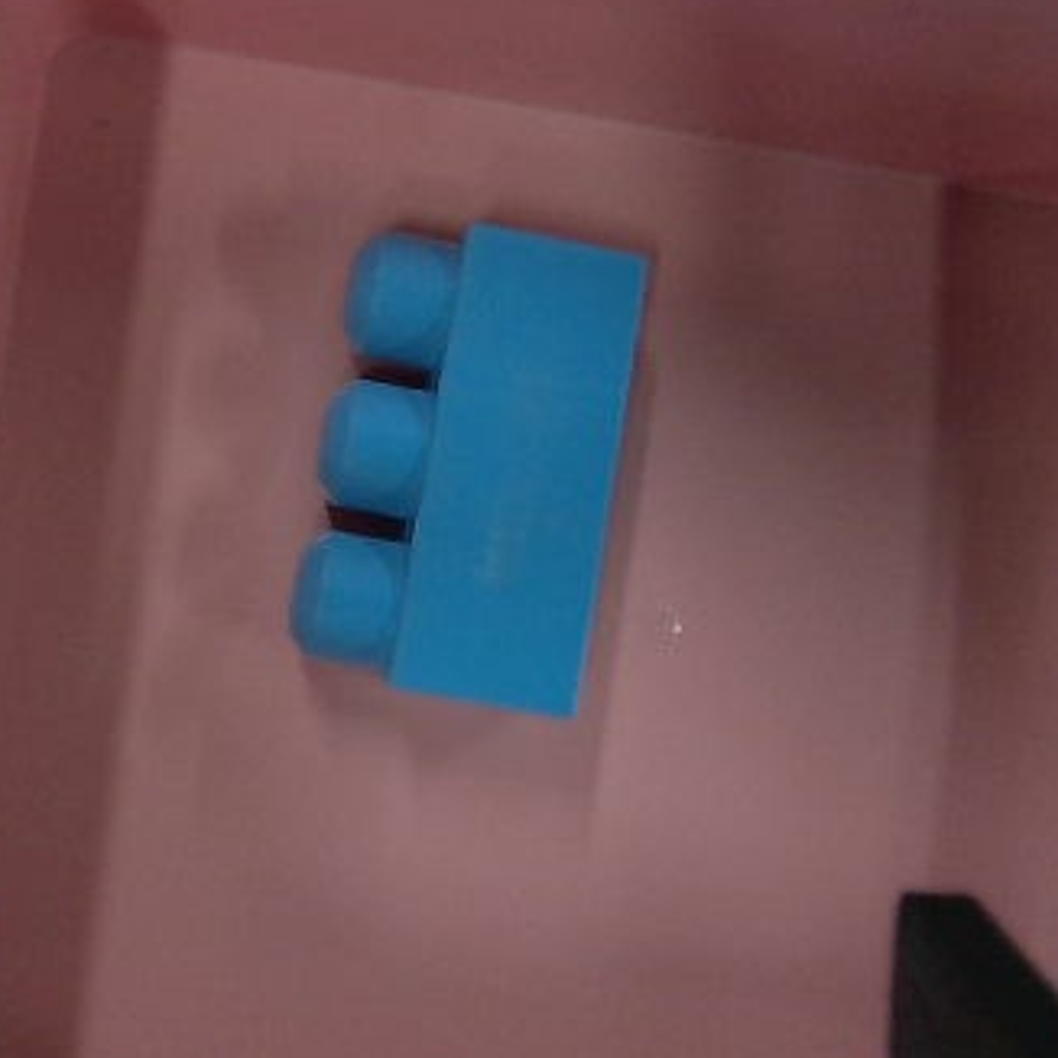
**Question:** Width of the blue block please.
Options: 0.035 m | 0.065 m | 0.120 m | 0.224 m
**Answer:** 0.065 m

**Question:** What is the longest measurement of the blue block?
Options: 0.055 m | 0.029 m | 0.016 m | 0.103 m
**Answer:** 0.103 m

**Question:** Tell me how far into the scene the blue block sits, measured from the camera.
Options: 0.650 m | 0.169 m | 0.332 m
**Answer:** 0.332 m

